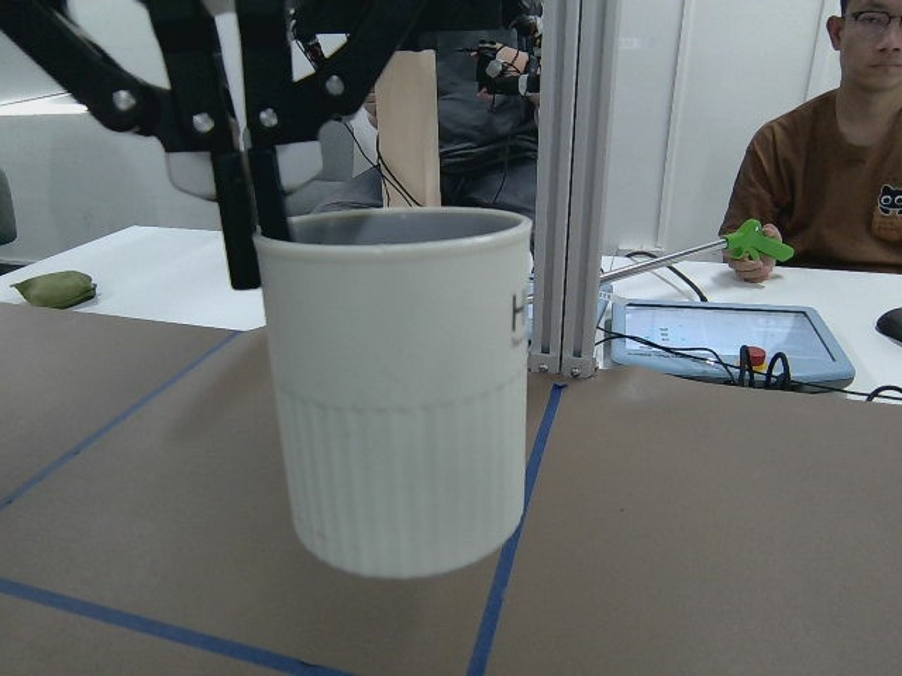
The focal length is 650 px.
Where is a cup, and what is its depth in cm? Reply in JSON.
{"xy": [396, 306], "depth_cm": 19.0}
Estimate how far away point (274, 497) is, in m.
0.510
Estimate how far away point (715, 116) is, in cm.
227.3
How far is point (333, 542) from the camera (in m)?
0.227
